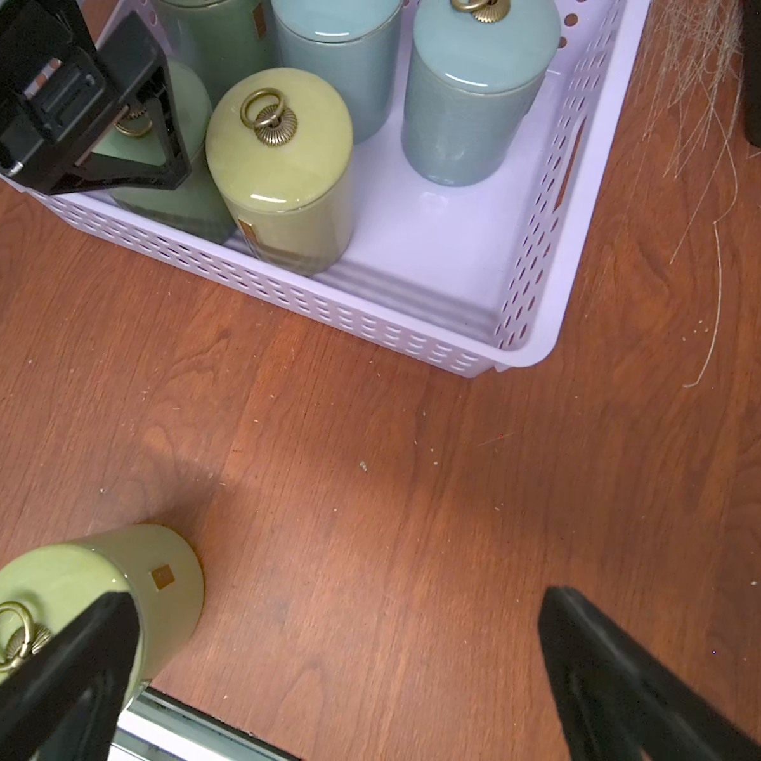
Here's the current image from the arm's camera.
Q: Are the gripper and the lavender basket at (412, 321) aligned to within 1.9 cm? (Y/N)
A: N.
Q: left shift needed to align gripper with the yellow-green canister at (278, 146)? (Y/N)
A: Y.
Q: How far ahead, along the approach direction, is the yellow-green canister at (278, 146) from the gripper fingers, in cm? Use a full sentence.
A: In the gripper's forward direction, the gap from the tips to the yellow-green canister at (278, 146) measures 17.6 cm.
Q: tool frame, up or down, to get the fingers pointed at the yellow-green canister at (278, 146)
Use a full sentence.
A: In gripper coordinates, the vertical direction toward the yellow-green canister at (278, 146) is up.
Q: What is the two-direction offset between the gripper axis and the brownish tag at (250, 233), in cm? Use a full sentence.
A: To line the gripper up with the brownish tag at (250, 233) in its own frame, it should move 5.5 cm to the left and 4.6 cm up.
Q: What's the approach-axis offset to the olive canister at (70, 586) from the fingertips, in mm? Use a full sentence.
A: Along the gripper's pointing direction, the olive canister at (70, 586) lies ahead of the fingertips by 61 mm.
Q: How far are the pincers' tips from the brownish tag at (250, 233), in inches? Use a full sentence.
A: The gap between the jaw tips and the brownish tag at (250, 233) is about 8.1 in.
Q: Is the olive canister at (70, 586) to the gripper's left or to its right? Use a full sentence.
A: To grasp the olive canister at (70, 586), the jaws have to slide left.
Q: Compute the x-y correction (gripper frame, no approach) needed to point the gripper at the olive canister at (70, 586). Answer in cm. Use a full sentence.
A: To center the olive canister at (70, 586) on the tool axis, the gripper moves 11.7 cm to the left and 6.9 cm down.
